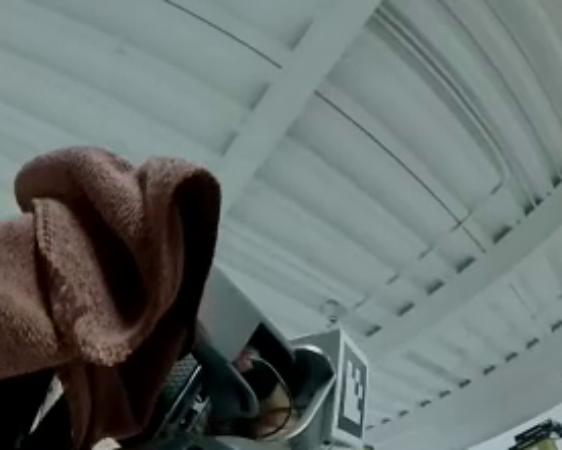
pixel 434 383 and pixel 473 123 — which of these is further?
pixel 434 383

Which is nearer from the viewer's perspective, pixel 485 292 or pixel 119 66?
pixel 119 66

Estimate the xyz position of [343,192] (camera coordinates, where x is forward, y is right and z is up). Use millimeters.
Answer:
(1456, 284, 150)

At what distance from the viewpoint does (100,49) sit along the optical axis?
3.259 ft

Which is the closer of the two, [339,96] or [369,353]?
[339,96]

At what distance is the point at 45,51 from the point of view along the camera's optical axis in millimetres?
946

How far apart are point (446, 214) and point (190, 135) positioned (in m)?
1.294

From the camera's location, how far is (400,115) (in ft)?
4.199

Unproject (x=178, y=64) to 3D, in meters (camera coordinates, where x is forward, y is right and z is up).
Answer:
(1.078, -0.356, 0.619)

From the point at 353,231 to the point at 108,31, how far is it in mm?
1376

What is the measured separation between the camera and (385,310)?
195.7 cm

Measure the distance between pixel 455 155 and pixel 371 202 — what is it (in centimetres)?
43.9

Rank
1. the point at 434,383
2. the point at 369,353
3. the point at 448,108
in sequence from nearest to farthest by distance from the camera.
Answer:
1. the point at 448,108
2. the point at 369,353
3. the point at 434,383

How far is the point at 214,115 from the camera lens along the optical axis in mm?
1203

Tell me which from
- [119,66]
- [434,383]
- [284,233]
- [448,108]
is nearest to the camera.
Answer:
[119,66]

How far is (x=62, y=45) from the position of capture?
0.951 m

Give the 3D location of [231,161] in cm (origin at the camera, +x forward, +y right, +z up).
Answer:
(127.3, -19.9, 26.4)

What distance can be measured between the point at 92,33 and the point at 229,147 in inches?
27.66

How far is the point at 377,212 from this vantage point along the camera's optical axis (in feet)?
5.038

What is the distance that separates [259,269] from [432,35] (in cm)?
132.3

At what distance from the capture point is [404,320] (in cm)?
197.4

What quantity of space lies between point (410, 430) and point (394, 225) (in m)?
2.671

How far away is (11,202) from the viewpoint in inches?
50.28
